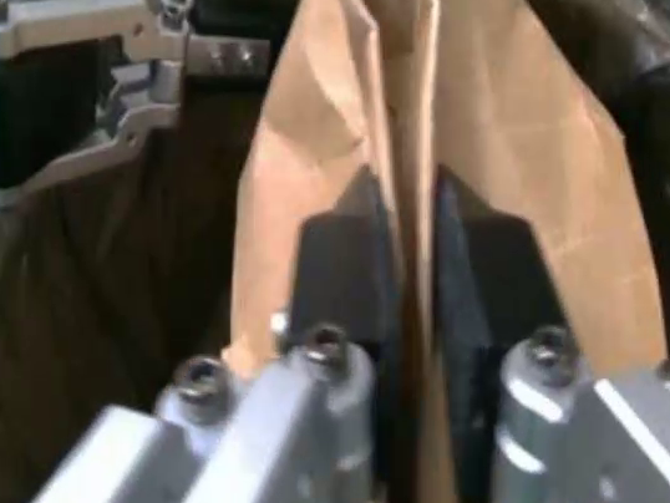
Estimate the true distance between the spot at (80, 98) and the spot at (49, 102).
0.010 m

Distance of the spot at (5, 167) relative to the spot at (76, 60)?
0.030 m

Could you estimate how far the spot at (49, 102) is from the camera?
0.174 m

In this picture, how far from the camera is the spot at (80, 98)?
0.182 m

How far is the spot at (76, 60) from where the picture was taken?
0.176 m

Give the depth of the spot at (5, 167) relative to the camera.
0.170 m

